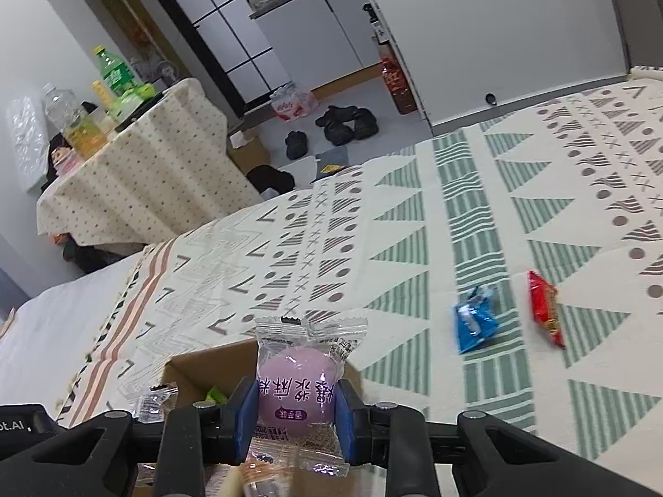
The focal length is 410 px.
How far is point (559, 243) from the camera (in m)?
0.34
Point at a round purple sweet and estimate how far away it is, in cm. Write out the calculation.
Location: (296, 381)
Edge pixels: (297, 346), (297, 437)
Size in the image = 437 - 346 = 91 px
True size ~ 3.0 cm
Distance = focal length * true size / size in the image = 410 * 3.0 / 91 = 13.5 cm
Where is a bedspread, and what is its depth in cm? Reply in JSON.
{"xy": [596, 189], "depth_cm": 34.3}
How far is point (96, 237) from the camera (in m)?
0.93
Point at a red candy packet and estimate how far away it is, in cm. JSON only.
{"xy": [544, 295], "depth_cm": 29.0}
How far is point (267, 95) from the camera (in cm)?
311.9
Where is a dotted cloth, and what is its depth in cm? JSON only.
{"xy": [165, 177], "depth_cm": 93.0}
